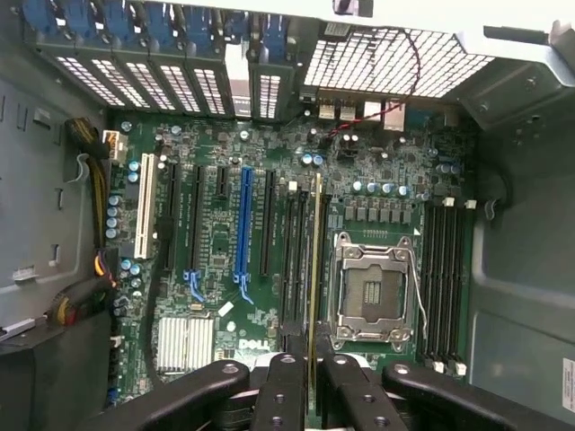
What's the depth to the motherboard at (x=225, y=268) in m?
About 0.306 metres from the camera.
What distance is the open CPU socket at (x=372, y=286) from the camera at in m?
Close to 0.313 metres.
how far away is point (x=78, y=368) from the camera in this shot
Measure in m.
Depth: 0.227 metres.
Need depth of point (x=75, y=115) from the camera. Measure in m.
Approximately 0.252 metres.
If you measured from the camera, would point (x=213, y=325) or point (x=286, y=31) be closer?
The closer one is point (x=286, y=31).
